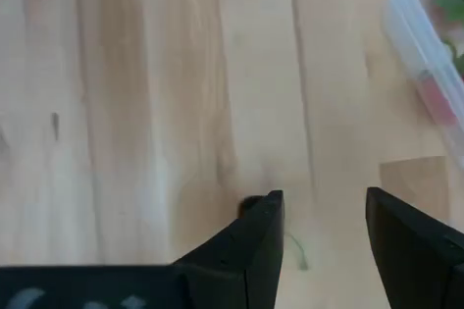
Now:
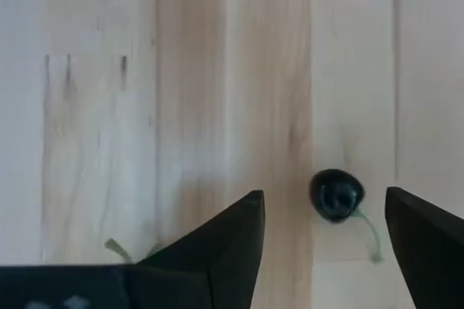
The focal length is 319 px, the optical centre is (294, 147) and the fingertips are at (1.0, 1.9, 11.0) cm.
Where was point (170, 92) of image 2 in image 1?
[102, 142]
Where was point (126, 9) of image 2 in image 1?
[51, 70]
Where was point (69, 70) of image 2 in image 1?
[0, 132]
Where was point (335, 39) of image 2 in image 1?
[250, 81]
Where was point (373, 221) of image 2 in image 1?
[296, 235]
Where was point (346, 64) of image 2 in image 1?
[261, 101]
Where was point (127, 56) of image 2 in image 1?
[57, 113]
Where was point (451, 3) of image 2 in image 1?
[346, 41]
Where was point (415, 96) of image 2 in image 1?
[323, 124]
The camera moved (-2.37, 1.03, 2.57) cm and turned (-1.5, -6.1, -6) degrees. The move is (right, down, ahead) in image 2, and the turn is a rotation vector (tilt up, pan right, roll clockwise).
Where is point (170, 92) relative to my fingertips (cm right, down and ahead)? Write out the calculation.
In image 1: (102, 142)
Lens distortion: small
With the camera's turn undone = (102, 142) rotated by (1.5, 6.1, 6) degrees = (147, 117)
Shift in y = 117 - 92 = 25 px
Pixels from centre = 117 - 147 = -30 px
Depth = (focal length * move down - pixels from centre * move ahead) / shift = (319 * 1.03 - (-30) * 2.57) / 25 = (328.57 - (-77.1)) / 25 = 405.67 / 25 = 16.2 cm
Right of the camera = (x - centre x) * depth / focal length = (170 - 294) * 16.2 / 319 = -6.3 cm
Down from the camera = (y - centre y) * depth / focal length = (92 - 147) * 16.2 / 319 = -2.8 cm
From the fingertips = (right, down, depth) - fingertips = (-6.3, -2.8, 16.2) - (1.0, 1.9, 11.0) = (-7.3, -4.7, 5.2) cm
Would the fingertips close on that exact spot? no
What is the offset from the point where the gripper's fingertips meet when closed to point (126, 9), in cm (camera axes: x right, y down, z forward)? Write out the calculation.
In image 1: (51, 70)
Lens distortion: small
With the camera's turn undone = (51, 70) rotated by (1.5, 6.1, 6) degrees = (108, 45)
Shift in y = 45 - 9 = 36 px
Pixels from centre = 45 - 147 = -102 px
Depth = (focal length * move down - pixels from centre * move ahead) / shift = (319 * 1.03 - (-102) * 2.57) / 36 = (328.57 - (-262.14)) / 36 = 590.71 / 36 = 16.4 cm
Right of the camera: about -8.8 cm
Down from the camera: about -7.2 cm
From the fingertips = (right, down, depth) - fingertips = (-8.8, -7.2, 16.4) - (1.0, 1.9, 11.0) = (-9.8, -9.1, 5.4) cm
Would the fingertips close on that exact spot? no
